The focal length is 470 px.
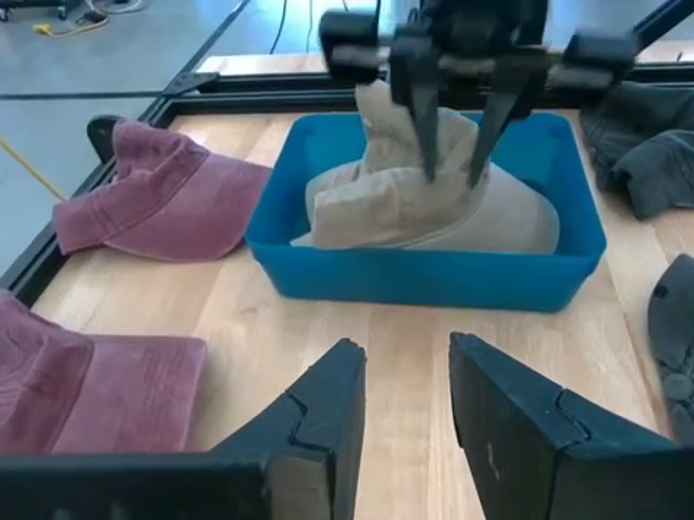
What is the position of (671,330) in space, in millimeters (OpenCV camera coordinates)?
(220, 47, 308)

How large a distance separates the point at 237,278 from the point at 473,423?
0.343m

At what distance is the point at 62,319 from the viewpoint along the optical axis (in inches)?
15.56

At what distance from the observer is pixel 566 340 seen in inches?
12.96

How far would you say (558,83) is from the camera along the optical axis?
28.2cm

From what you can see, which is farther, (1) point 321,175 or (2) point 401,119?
(1) point 321,175

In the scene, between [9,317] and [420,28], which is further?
[9,317]

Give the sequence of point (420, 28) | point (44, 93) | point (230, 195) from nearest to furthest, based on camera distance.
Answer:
1. point (420, 28)
2. point (230, 195)
3. point (44, 93)

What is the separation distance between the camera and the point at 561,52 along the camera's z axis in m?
0.282

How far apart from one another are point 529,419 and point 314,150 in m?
0.423

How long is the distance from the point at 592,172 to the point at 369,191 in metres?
0.261

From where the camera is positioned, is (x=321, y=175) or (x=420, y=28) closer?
(x=420, y=28)

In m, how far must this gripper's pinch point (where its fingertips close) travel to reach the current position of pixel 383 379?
0.226

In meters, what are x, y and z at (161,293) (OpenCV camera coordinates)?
(-0.159, 0.029, 0.405)

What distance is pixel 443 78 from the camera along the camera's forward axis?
0.287 m

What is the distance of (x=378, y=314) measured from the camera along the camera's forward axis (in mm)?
364

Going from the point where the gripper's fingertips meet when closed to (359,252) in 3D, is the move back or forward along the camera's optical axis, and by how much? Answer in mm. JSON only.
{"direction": "forward", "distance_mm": 211}

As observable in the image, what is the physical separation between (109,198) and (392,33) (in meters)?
0.286

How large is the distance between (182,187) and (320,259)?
0.572 ft

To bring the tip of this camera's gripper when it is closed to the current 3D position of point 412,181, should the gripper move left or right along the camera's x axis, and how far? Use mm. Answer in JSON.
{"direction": "right", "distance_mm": 33}

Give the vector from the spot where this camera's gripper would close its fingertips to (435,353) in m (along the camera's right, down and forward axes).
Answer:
(0.051, 0.047, 0.226)

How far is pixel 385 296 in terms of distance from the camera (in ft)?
1.178

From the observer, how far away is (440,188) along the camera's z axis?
1.085 feet

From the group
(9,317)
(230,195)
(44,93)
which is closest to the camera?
(9,317)

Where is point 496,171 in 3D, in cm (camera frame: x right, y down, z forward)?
(12.5, -7.4, 38.9)

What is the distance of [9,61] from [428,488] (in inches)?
155.44

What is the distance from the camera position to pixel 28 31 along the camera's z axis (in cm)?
352.1
